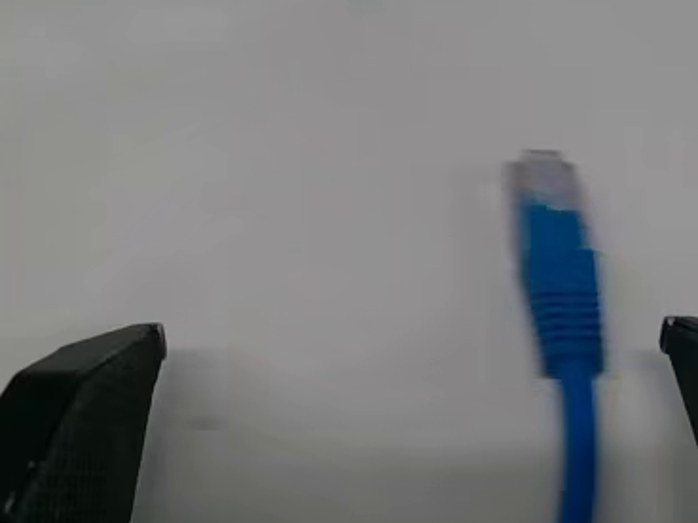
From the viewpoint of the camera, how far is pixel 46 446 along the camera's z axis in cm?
6.5

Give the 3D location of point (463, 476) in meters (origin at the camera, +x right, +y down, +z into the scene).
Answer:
(0.016, 0.030, 0.103)

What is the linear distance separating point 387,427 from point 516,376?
0.85 inches

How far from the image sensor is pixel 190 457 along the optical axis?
0.10 meters

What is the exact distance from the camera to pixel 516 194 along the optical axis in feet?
0.44

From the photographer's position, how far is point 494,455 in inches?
4.13

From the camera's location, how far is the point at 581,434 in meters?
0.10

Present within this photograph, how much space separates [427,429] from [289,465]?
2.0cm

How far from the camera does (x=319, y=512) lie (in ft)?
0.32

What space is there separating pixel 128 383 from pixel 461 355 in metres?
0.05

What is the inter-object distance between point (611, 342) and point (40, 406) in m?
0.09

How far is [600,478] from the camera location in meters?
0.10

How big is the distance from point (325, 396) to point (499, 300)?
0.109ft

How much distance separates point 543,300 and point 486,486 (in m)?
0.03

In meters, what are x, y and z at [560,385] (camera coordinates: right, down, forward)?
(0.032, 0.019, 0.112)

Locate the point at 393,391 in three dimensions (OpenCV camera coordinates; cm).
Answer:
(0.7, 1.9, 11.1)

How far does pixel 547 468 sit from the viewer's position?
0.341 feet

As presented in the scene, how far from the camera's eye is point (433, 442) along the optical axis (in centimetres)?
10.6

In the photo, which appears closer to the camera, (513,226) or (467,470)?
(467,470)
